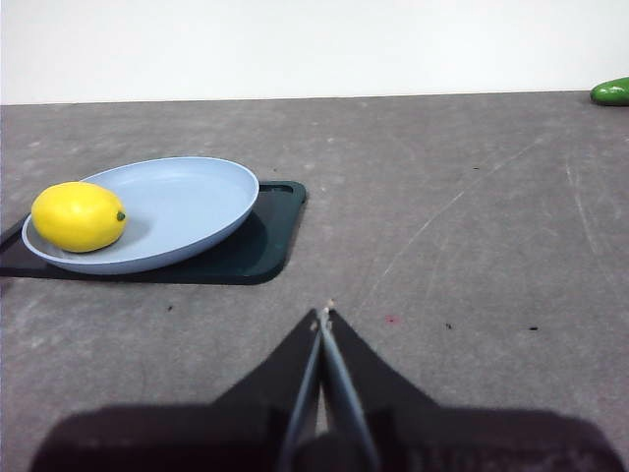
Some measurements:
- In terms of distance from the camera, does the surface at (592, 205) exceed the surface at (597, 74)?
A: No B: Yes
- A
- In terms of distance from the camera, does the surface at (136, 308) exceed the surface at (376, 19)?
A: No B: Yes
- A
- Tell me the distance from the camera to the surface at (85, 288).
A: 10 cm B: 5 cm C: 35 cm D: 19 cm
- C
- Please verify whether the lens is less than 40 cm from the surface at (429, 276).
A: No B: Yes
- B
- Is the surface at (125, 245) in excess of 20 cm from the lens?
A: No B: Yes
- B
